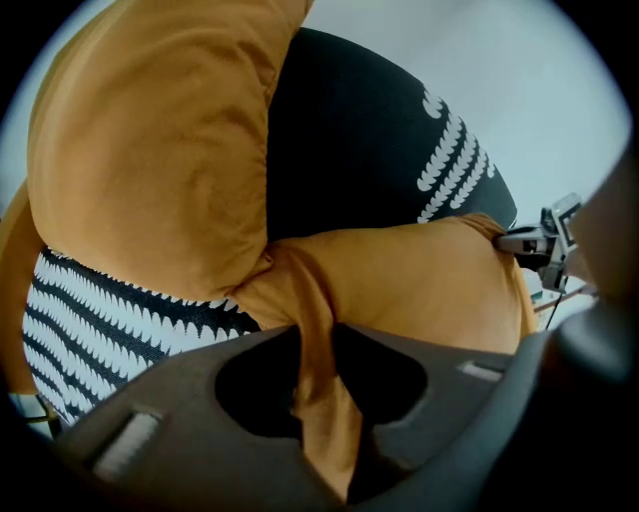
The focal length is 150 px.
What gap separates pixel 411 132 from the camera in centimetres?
18.1

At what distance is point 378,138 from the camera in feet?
0.620

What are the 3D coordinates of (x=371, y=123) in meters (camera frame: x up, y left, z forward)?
(0.189, -0.078, 0.172)

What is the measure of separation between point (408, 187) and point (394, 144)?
0.092m

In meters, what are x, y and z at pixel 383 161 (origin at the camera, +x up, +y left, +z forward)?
(0.153, -0.109, 0.216)

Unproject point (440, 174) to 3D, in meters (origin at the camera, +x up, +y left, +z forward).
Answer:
(0.160, -0.248, 0.236)

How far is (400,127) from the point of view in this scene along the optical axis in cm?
17.7

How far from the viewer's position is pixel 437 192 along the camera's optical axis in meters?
0.267

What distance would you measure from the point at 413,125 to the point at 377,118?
6.7 centimetres

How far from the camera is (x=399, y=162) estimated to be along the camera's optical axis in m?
0.219

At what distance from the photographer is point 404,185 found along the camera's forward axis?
0.824 ft

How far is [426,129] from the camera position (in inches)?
6.94

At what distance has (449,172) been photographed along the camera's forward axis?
9.11 inches

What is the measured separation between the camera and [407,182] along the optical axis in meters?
0.247
